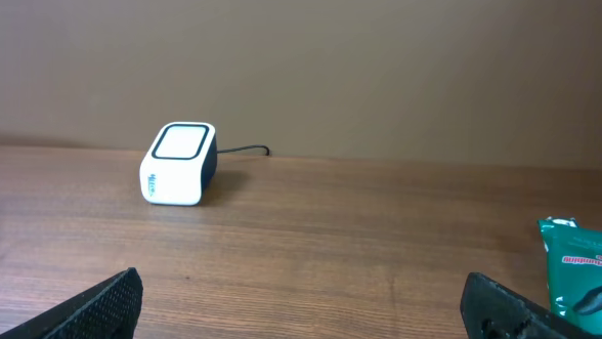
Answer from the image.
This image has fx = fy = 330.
camera range to pixel (83, 13) = 0.556m.
pixel (214, 158) z distance from camera = 0.536m.
deeper of pixel (337, 288) and pixel (486, 186) = Pixel (486, 186).
distant one of pixel (100, 103), pixel (188, 284) = Pixel (100, 103).
pixel (232, 132) distance from viewpoint = 0.631m.
3D distance between pixel (100, 103) and pixel (214, 158) = 0.281m.
